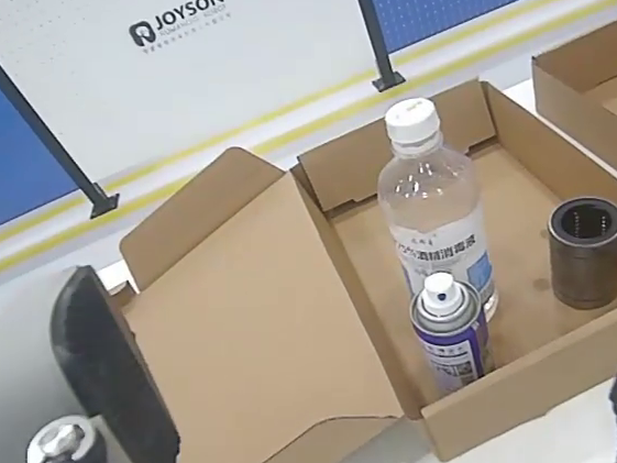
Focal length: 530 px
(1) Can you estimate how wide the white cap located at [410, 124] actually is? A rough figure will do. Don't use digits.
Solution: Three centimetres
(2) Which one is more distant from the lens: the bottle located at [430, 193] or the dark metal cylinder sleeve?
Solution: The dark metal cylinder sleeve
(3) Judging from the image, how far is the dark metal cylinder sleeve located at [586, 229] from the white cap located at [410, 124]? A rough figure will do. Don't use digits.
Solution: Seventeen centimetres
